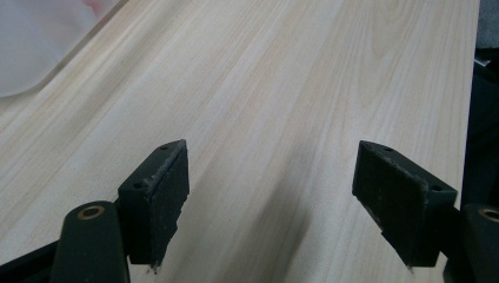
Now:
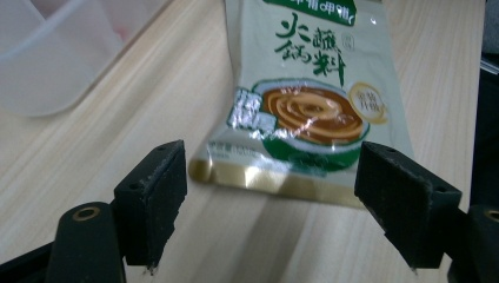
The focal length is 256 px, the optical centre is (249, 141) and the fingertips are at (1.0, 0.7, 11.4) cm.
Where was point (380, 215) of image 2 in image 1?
[377, 214]
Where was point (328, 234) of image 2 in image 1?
[319, 229]
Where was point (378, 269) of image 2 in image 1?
[369, 264]
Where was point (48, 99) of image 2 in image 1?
[5, 78]
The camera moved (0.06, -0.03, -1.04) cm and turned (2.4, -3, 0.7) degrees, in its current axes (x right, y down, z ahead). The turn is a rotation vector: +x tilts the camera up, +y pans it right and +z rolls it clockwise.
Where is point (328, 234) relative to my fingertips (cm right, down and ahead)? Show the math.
Same point in image 1: (319, 229)
Lens distortion: small
With the camera's turn undone = (319, 229) rotated by (-2.4, 3, -0.7) degrees = (336, 242)
Shift in x = 336 − 328 = 8 px, too small to triangulate
Estimated depth ≈ 13.0 cm
Right of the camera = (x − centre x) × depth / focal length = (328 − 249) × 13.0 / 256 = 4.0 cm
Down from the camera = (y − centre y) × depth / focal length = (234 − 141) × 13.0 / 256 = 4.7 cm
From the fingertips = (right, down, depth) − fingertips = (4.0, 4.7, 13.0) − (1.0, 0.7, 11.4) = (3.0, 4.0, 1.6) cm
Between the fingers? no
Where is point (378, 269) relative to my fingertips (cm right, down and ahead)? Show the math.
Same point in image 1: (369, 264)
Lens distortion: small
With the camera's turn undone = (369, 264) rotated by (-2.4, 3, -0.7) degrees = (390, 279)
Shift in x = 390 − 378 = 12 px
Pixels from centre = 390 − 249 = 141 px
Depth = (focal length × move right − pixels from centre × move ahead) / shift = (256 × 0.06 − 141 × (-1.04)) / 12 = (15.36 − (-146.64)) / 12 = 162 / 12 = 13.5 cm
Right of the camera = (x − centre x) × depth / focal length = (378 − 249) × 13.5 / 256 = 6.8 cm
Down from the camera = (y − centre y) × depth / focal length = (269 − 141) × 13.5 / 256 = 6.8 cm
From the fingertips = (right, down, depth) − fingertips = (6.8, 6.8, 13.5) − (1.0, 0.7, 11.4) = (5.8, 6.1, 2.1) cm
Between the fingers? no
